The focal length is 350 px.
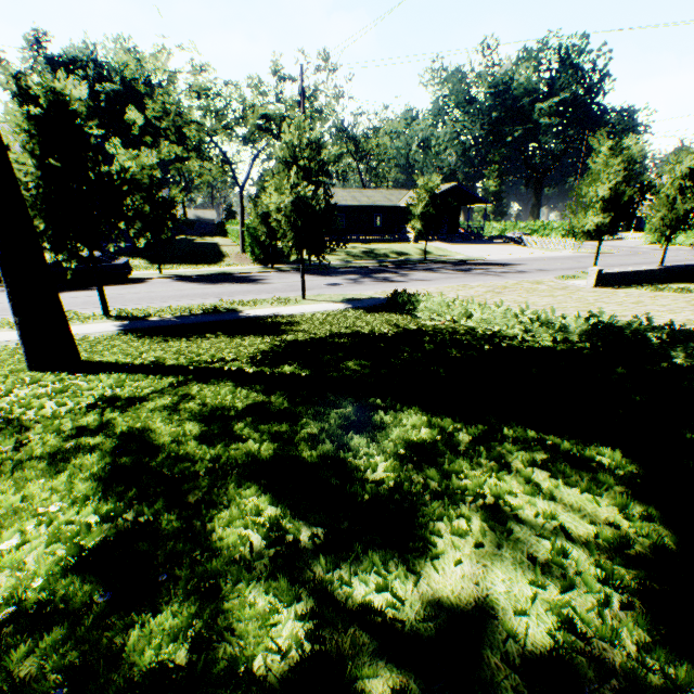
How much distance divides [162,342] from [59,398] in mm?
3887

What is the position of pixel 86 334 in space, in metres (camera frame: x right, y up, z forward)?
(-7.60, 0.36, 10.11)

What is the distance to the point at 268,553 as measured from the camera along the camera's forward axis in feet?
6.84

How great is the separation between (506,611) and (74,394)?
18.5 ft

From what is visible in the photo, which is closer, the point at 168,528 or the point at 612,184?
the point at 168,528

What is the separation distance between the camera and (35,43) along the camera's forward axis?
192ft

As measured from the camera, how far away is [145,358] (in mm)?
7113

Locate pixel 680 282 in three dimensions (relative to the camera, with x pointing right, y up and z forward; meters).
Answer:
(17.45, 3.38, 18.16)

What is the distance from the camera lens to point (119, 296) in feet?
52.2

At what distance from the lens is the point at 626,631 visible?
1.60m

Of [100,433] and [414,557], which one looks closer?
[414,557]

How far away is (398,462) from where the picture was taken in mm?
2838

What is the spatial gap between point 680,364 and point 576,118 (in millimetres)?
90718

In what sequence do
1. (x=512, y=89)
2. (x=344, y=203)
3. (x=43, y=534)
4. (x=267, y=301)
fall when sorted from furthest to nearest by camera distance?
(x=512, y=89)
(x=344, y=203)
(x=267, y=301)
(x=43, y=534)

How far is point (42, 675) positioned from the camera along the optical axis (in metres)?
1.48

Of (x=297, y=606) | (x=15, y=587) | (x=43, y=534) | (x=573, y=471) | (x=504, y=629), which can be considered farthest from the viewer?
(x=573, y=471)

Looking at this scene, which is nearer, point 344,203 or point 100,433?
point 100,433

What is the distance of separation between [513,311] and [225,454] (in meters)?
7.18

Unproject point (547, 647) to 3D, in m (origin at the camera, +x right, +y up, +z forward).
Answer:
(0.89, -1.34, 1.55)

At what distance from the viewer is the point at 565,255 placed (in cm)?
3238

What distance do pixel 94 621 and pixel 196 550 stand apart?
21.1 inches

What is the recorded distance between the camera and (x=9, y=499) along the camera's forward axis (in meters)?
2.67

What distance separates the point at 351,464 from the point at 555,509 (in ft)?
4.73
